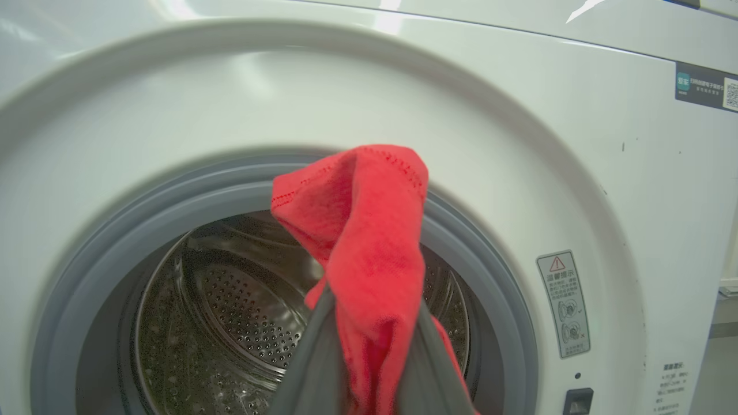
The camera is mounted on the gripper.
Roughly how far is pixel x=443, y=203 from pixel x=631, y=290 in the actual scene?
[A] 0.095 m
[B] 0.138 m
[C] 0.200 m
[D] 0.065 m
B
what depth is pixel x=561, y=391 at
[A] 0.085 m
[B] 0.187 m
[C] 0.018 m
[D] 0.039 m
B
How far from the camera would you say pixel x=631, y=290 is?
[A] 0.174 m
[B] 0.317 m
A
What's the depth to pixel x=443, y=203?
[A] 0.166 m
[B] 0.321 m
A
